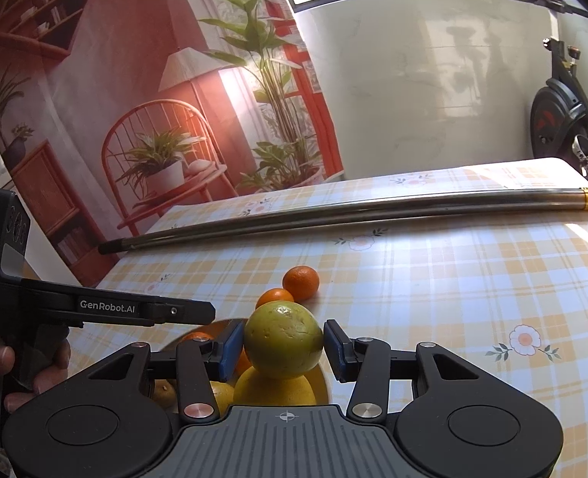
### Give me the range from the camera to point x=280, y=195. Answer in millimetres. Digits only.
540

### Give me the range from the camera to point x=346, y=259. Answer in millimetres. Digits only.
324

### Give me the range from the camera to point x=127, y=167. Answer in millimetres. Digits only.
856

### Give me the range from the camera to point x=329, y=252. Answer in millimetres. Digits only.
344

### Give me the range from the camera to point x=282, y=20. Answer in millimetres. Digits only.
894

